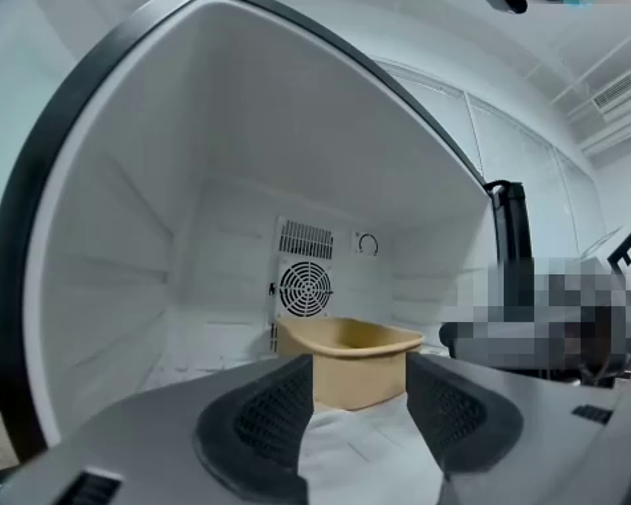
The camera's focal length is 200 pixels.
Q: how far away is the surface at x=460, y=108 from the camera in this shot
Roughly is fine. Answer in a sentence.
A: In camera coordinates, the surface at x=460, y=108 has a depth of 0.87 meters.
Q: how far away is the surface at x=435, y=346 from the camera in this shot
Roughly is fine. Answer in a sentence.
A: In camera coordinates, the surface at x=435, y=346 has a depth of 0.26 meters.
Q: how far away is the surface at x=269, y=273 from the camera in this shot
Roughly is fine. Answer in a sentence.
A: In camera coordinates, the surface at x=269, y=273 has a depth of 0.28 meters.
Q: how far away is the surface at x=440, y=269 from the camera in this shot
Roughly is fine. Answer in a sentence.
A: In camera coordinates, the surface at x=440, y=269 has a depth of 0.28 meters.
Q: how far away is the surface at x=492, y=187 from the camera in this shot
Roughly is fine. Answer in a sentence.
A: In camera coordinates, the surface at x=492, y=187 has a depth of 0.22 meters.
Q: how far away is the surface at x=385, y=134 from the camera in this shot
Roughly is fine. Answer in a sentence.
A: In camera coordinates, the surface at x=385, y=134 has a depth of 0.16 meters.
